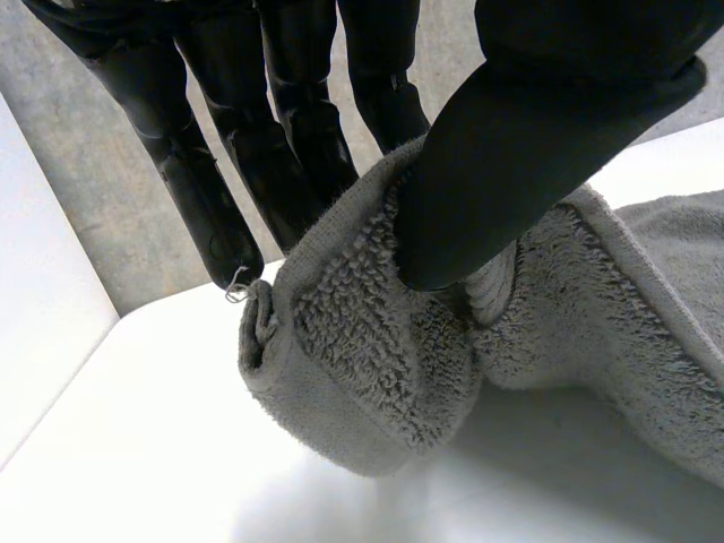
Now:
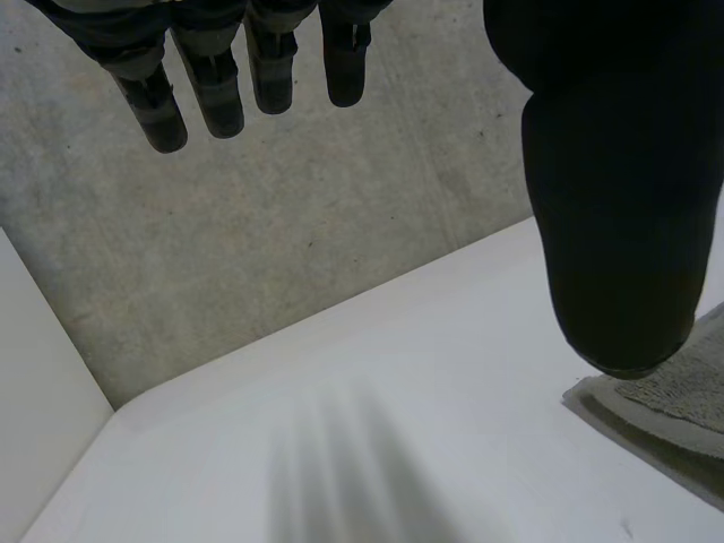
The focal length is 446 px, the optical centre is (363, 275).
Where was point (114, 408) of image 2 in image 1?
[120, 315]
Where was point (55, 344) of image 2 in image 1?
[70, 249]
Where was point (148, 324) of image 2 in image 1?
[156, 240]
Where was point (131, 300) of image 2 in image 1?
[142, 216]
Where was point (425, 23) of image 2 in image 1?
out of view
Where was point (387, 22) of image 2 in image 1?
out of view
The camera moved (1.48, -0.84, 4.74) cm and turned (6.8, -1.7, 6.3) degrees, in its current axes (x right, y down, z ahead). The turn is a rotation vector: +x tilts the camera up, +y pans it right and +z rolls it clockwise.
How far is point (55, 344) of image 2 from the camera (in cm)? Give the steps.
Match in image 1: (70, 249)
Lens distortion: small
Corrected for the turn = (70, 249) rotated by (-6.8, 1.7, -6.3) degrees = (89, 333)
Disparity in x = 89 - 55 = 34 px
Pixels from centre = 89 - 363 = -274 px
Depth = (focal length * move right - pixels from centre * move ahead) / disparity = (446 * 1.48 - (-274) * 4.74) / 34 = (660.08 - (-1298.76)) / 34 = 1958.84 / 34 = 57.6 cm
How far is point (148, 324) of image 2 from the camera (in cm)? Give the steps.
Match in image 1: (156, 240)
Lens distortion: small
Corrected for the turn = (156, 240) rotated by (-6.8, 1.7, -6.3) degrees = (172, 315)
Disparity in x = 172 - 148 = 24 px
Pixels from centre = 172 - 363 = -191 px
Depth = (focal length * move right - pixels from centre * move ahead) / disparity = (446 * 1.48 - (-191) * 4.74) / 24 = (660.08 - (-905.34)) / 24 = 1565.42 / 24 = 65.2 cm
